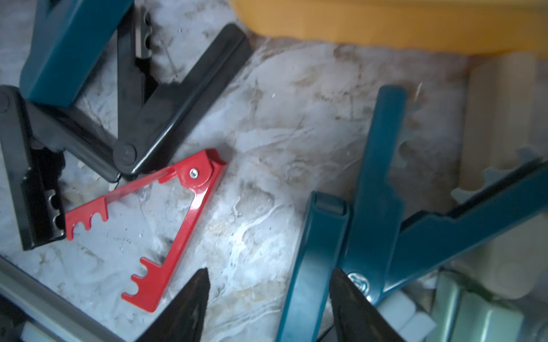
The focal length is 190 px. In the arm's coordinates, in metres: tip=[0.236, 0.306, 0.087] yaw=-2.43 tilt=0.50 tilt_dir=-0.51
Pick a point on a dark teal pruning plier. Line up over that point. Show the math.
Dark teal pruning plier: pixel (314, 260)
Spot straight below the gripper: (286, 233)
Error right in the image ≈ 0.023 m
Error up in the image ≈ -0.005 m
Image right, in the arm's axes = (cos(yaw), sin(yaw)) = (cos(-2.43), sin(-2.43)) = (-0.757, -0.653)
Image up, in the arm's axes = (-sin(yaw), cos(yaw)) = (0.653, -0.757)
Move = error right × image right + error up × image up = 0.023 × (-0.757, -0.653) + (-0.005) × (0.653, -0.757) = (-0.021, -0.011) m
Target = tip + move = (0.236, 0.306) + (-0.021, -0.011) = (0.215, 0.295) m
Length of the move = √((-0.021)² + (-0.011)²) = 0.024 m
Lined up already (within 0.02 m)? 0.024 ≥ 0.02, so no
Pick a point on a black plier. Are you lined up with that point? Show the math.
Black plier: pixel (166, 109)
Spot straight below the gripper: (286, 233)
Error right in the image ≈ -0.091 m
Error up in the image ≈ 0.095 m
Image right, in the arm's axes = (cos(yaw), sin(yaw)) = (cos(-2.43), sin(-2.43)) = (-0.757, -0.653)
Image up, in the arm's axes = (-sin(yaw), cos(yaw)) = (0.653, -0.757)
Move = error right × image right + error up × image up = -0.091 × (-0.757, -0.653) + 0.095 × (0.653, -0.757) = (0.131, -0.012) m
Target = tip + move = (0.236, 0.306) + (0.131, -0.012) = (0.367, 0.294) m
Length of the move = √(0.131² + (-0.012)²) = 0.132 m
Lined up (within 0.02 m)? 0.132 ≥ 0.02, so no
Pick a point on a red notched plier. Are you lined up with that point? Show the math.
Red notched plier: pixel (194, 174)
Spot straight below the gripper: (286, 233)
Error right in the image ≈ -0.068 m
Error up in the image ≈ 0.047 m
Image right, in the arm's axes = (cos(yaw), sin(yaw)) = (cos(-2.43), sin(-2.43)) = (-0.757, -0.653)
Image up, in the arm's axes = (-sin(yaw), cos(yaw)) = (0.653, -0.757)
Move = error right × image right + error up × image up = -0.068 × (-0.757, -0.653) + 0.047 × (0.653, -0.757) = (0.082, 0.009) m
Target = tip + move = (0.236, 0.306) + (0.082, 0.009) = (0.318, 0.315) m
Length of the move = √(0.082² + 0.009²) = 0.082 m
Lined up (within 0.02 m)? 0.082 ≥ 0.02, so no
